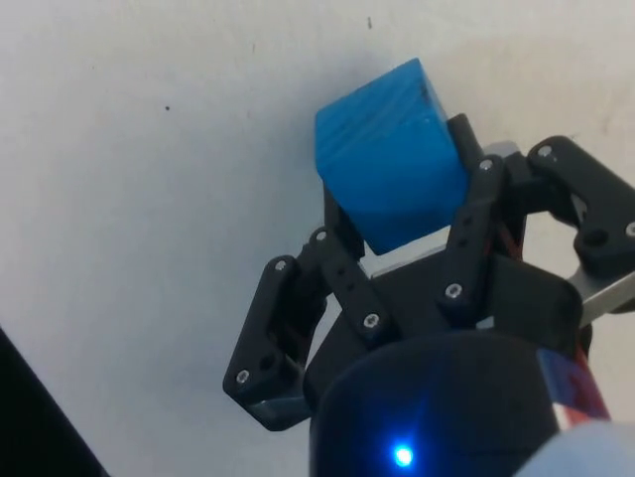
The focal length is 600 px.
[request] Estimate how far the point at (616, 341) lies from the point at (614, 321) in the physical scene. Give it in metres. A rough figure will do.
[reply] 0.02 meters
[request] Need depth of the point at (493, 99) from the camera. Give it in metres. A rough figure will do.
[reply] 0.31 meters
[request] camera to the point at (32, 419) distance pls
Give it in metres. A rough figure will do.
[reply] 0.50 meters
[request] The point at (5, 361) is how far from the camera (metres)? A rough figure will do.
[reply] 0.46 meters
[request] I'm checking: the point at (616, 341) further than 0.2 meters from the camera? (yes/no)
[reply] yes
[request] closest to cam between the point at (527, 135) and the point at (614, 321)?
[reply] the point at (527, 135)
